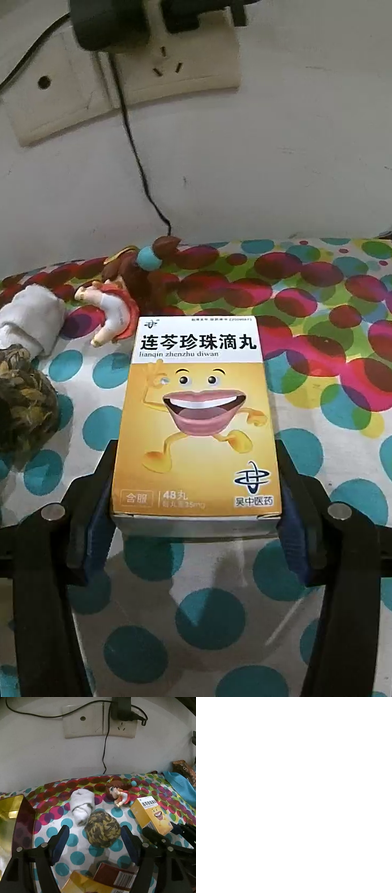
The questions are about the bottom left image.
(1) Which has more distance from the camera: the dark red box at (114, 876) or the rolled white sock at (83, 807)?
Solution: The rolled white sock
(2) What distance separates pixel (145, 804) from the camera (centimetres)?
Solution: 13.0cm
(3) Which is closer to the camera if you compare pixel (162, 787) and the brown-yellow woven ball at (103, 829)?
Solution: The brown-yellow woven ball at (103, 829)
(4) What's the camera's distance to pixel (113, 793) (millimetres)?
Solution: 174mm
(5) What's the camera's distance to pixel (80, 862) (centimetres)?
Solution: 11.5cm
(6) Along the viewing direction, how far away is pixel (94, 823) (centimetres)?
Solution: 11.5cm
